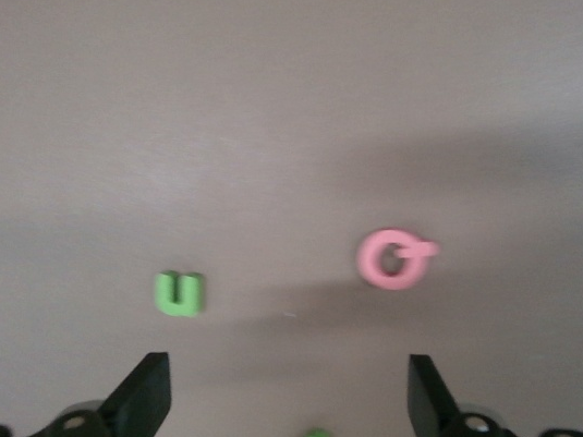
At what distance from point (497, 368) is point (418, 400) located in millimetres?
123

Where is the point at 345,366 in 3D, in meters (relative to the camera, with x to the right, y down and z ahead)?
(0.031, 0.085, 0.240)

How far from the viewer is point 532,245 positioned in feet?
0.708

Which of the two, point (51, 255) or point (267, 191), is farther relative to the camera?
point (51, 255)

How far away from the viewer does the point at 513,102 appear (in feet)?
0.685

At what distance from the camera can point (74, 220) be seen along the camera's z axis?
25.5cm

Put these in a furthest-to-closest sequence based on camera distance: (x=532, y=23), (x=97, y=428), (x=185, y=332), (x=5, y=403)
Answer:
(x=5, y=403)
(x=185, y=332)
(x=532, y=23)
(x=97, y=428)

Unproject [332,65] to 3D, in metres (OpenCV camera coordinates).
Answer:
(0.022, -0.080, 0.221)

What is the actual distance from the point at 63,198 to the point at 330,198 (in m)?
0.157

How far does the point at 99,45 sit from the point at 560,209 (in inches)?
10.42

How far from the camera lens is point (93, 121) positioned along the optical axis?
24.5 cm

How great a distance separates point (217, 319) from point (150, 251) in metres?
0.056

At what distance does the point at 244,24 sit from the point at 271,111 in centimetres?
4.8

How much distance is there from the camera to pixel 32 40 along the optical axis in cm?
24.5

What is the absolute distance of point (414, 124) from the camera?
0.218 metres

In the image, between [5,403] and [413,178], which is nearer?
[413,178]

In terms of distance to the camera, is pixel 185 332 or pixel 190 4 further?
pixel 185 332

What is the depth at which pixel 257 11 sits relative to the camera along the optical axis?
22.4cm

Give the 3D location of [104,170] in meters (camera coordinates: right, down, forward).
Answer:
(-0.107, -0.028, 0.248)

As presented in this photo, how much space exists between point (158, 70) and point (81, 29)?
5.0cm

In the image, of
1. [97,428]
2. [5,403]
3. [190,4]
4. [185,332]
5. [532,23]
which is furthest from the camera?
[5,403]

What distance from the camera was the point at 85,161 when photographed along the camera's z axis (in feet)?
0.818

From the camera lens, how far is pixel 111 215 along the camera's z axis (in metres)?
0.251
